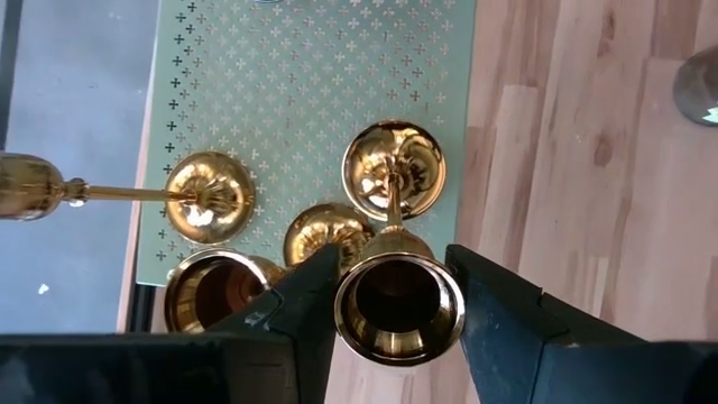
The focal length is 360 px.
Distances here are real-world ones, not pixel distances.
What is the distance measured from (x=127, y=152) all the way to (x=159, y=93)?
4.185 feet

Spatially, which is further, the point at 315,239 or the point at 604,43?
the point at 604,43

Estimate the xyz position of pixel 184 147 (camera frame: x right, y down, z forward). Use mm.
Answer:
(-130, -42, 265)

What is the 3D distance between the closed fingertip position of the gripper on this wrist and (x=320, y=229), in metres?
0.139

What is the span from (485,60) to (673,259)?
0.284m

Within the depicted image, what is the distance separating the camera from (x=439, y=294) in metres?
0.100

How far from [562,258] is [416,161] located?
24.8 cm

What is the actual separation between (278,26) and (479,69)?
0.231 meters

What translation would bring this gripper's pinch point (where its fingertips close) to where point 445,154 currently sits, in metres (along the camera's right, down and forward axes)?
(0.047, -0.053, 0.136)

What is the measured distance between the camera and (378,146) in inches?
9.20

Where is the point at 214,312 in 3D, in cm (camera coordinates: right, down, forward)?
(-4.6, 3.4, 11.3)

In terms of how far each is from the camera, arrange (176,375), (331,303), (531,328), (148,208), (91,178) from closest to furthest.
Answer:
(176,375) → (531,328) → (331,303) → (148,208) → (91,178)

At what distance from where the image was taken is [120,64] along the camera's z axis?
1326 mm

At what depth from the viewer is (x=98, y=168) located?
133.8 centimetres

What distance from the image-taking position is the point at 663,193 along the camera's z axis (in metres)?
0.370

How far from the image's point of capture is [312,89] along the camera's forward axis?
0.843 ft

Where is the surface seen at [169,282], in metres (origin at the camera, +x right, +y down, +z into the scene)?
(-0.055, 0.022, 0.104)

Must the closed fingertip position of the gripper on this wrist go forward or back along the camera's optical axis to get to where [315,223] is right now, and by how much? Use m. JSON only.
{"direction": "forward", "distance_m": 0.136}

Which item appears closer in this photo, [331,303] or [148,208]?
[331,303]

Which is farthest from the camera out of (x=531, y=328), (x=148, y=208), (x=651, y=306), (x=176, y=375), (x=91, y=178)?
(x=91, y=178)

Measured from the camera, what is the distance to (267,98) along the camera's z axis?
26.1 cm

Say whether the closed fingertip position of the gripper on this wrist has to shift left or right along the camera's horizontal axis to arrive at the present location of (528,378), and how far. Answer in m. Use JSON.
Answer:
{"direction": "right", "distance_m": 0.019}

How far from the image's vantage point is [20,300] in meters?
1.369

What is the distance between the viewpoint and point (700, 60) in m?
0.346

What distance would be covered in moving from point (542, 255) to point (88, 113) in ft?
5.242

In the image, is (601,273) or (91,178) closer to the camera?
(601,273)

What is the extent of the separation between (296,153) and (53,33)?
169.0cm
